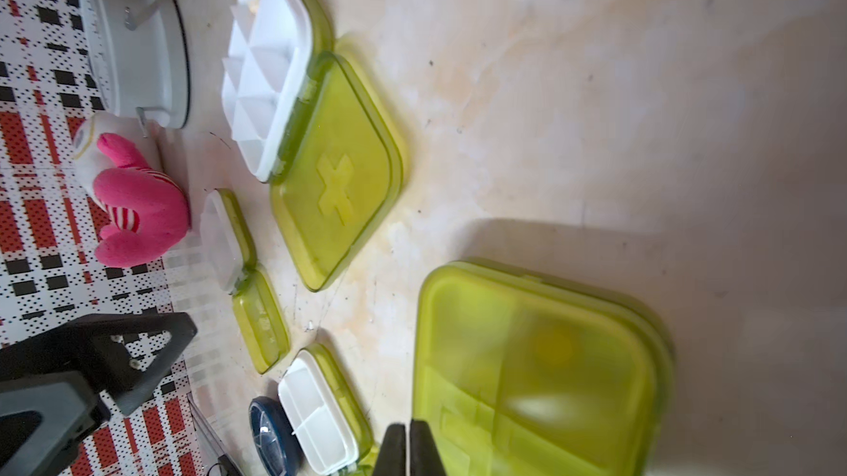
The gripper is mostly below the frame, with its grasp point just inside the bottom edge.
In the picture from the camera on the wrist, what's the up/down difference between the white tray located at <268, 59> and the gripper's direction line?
10.2 centimeters up
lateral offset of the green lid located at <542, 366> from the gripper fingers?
3.6 centimeters to the right
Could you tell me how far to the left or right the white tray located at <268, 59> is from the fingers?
6.6 centimeters to the left
